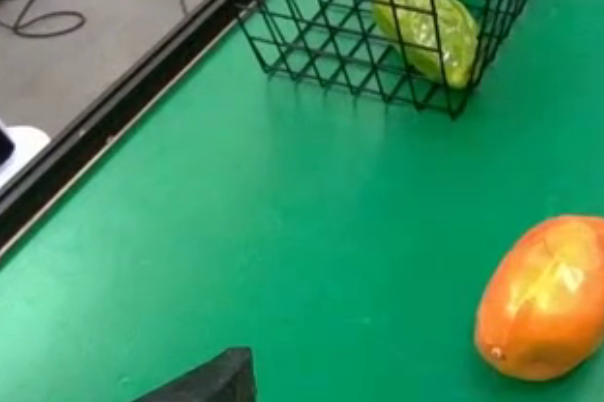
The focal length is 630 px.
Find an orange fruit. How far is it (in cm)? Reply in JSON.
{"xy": [556, 294], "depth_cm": 27.0}
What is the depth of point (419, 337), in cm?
33.5
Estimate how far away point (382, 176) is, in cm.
40.4
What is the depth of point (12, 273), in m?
0.398
